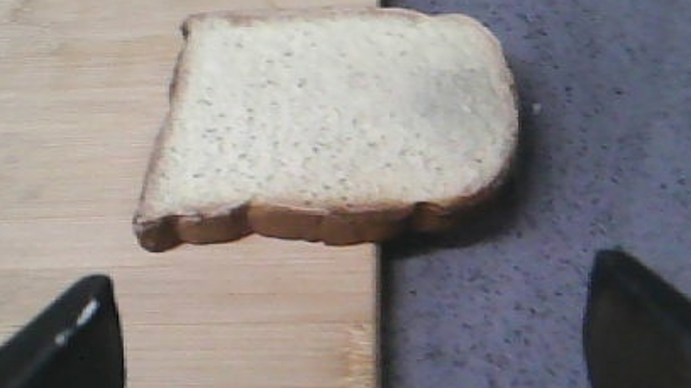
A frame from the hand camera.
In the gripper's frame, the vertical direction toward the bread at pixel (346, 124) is down.
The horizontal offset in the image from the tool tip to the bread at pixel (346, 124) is 0.3 centimeters left.
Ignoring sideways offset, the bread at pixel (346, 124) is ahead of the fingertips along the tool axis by 19.2 centimeters.
